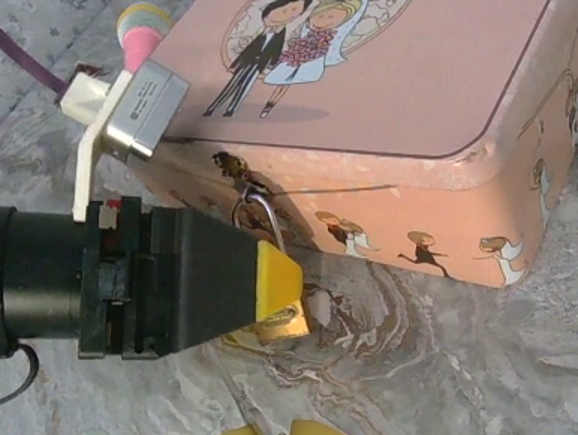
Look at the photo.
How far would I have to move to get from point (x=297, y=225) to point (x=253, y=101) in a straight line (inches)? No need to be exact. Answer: Around 3 in
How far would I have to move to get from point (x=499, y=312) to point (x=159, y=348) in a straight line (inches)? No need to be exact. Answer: Around 6 in
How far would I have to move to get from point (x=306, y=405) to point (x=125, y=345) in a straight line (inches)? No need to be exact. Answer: Around 4 in
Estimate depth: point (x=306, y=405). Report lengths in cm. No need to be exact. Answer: Around 27 cm
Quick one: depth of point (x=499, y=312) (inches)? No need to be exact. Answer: Around 10 in
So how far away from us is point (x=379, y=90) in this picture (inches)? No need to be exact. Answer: Around 10 in
